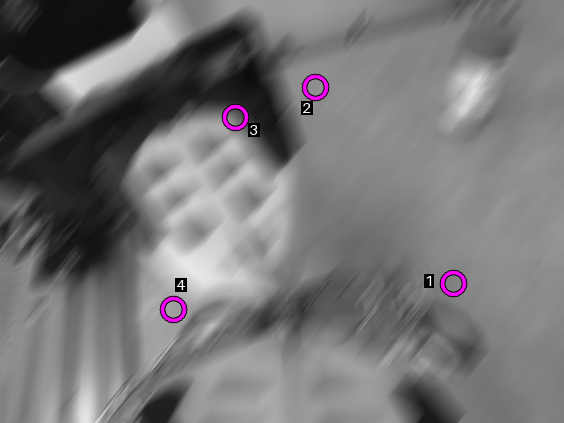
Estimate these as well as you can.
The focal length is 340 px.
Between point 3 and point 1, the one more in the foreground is point 3.
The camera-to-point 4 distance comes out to 30.6 cm.
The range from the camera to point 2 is 54.2 cm.
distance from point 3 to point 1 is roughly 25.3 cm
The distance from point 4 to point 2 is 39.7 cm.
